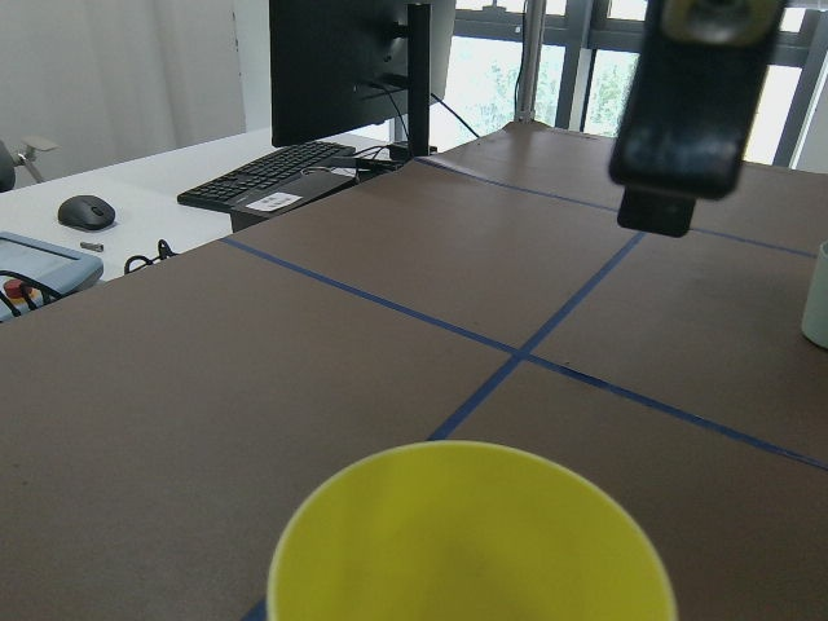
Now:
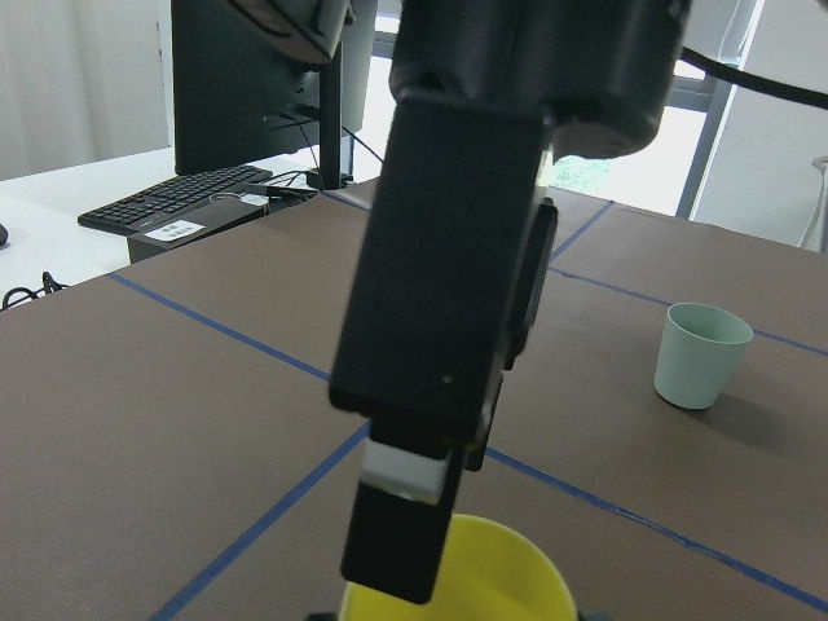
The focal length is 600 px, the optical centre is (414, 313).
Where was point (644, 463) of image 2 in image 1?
[804, 407]
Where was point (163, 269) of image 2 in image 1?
[273, 233]
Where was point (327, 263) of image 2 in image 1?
[431, 223]
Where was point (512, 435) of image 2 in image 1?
[651, 379]
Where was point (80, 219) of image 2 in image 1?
[180, 198]
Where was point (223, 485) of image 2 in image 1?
[366, 427]
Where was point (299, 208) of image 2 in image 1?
[391, 176]
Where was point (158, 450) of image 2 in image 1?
[298, 396]
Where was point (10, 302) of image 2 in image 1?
[131, 269]
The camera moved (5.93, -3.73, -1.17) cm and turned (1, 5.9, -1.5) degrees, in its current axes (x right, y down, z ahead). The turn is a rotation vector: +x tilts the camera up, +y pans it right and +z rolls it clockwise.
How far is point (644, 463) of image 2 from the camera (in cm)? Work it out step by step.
In image 1: (804, 407)
Lens distortion: small
With the camera's turn undone = (804, 407) rotated by (-1, -5.9, 1.5) degrees = (720, 421)
Shift in x = 720 − 644 = 76 px
Pixels from centre = 720 − 414 = 306 px
Depth = (focal length × move right − pixels from centre × move ahead) ÷ shift = (600 × 5.93 − 306 × (-1.17)) ÷ 76 = (3558 − (-358.02)) ÷ 76 = 3916.02 ÷ 76 = 51.5 cm
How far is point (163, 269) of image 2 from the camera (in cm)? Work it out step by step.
In image 1: (273, 233)
Lens distortion: small
With the camera's turn undone = (273, 233) rotated by (-1, -5.9, 1.5) degrees = (208, 237)
Shift in x = 208 − 163 = 45 px
Pixels from centre = 208 − 414 = -206 px
Depth = (focal length × move right − pixels from centre × move ahead) ÷ shift = (600 × 5.93 − (-206) × (-1.17)) ÷ 45 = (3558 − 241.02) ÷ 45 = 3316.98 ÷ 45 = 73.7 cm
